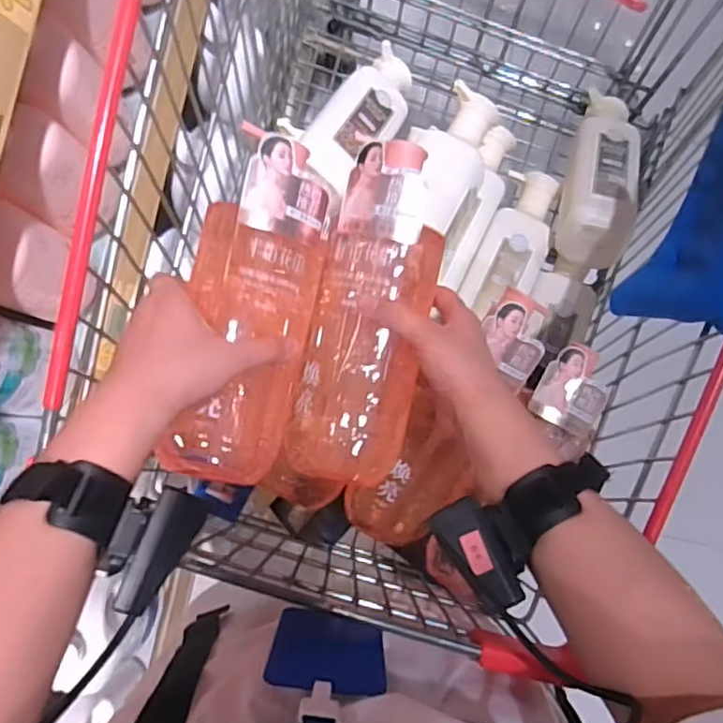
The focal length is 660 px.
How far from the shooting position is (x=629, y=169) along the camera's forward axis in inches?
28.31

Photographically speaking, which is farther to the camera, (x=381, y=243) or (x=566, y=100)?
(x=566, y=100)

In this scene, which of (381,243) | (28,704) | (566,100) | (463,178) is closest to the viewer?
(28,704)

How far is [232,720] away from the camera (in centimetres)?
39.6

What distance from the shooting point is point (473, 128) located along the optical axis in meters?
0.71

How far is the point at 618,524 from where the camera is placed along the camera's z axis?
357 mm

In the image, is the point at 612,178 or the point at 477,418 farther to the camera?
the point at 612,178

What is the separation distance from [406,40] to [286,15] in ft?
0.50

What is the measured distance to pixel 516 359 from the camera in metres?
0.53

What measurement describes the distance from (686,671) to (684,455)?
14.9 cm

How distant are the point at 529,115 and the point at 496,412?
0.59 meters

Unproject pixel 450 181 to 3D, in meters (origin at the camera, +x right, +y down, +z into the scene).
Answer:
(0.091, -0.180, 0.670)

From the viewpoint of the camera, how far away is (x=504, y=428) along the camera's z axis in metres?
0.40

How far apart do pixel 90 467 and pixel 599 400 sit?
0.40 meters

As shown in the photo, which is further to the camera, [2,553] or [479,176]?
[479,176]

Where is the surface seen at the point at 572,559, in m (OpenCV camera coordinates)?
(0.118, 0.111, 0.355)

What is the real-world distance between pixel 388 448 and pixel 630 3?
0.58 meters

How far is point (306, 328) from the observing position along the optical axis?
18.86 inches

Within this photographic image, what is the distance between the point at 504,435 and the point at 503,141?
1.629 feet

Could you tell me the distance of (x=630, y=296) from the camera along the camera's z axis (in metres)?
0.47

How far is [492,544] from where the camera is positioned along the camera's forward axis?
38.0cm

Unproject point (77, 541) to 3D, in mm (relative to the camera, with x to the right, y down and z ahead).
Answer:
(-136, 88, 333)

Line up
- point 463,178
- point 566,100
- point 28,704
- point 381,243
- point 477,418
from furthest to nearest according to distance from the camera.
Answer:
point 566,100 > point 463,178 > point 381,243 > point 477,418 > point 28,704
